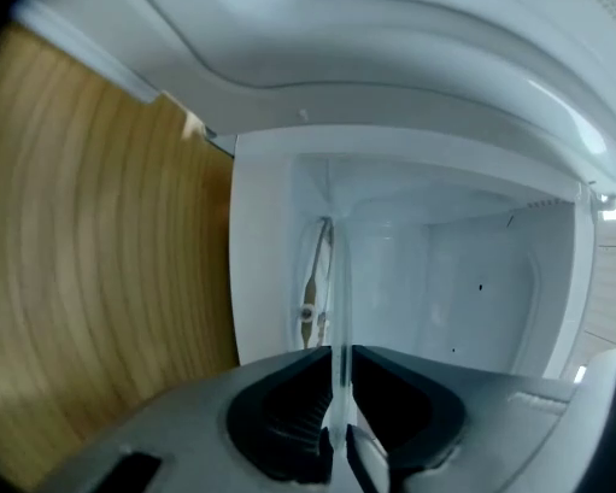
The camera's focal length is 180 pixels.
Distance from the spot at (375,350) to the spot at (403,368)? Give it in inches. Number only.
0.9
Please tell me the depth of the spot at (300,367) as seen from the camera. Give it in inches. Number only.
2.8
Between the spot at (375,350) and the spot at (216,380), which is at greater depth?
spot at (375,350)
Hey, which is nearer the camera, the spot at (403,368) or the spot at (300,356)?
spot at (403,368)
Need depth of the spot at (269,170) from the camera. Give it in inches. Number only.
3.0
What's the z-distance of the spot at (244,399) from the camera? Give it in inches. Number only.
2.0
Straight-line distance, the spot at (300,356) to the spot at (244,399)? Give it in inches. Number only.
1.5
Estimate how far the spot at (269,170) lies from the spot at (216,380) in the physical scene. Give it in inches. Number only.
3.6
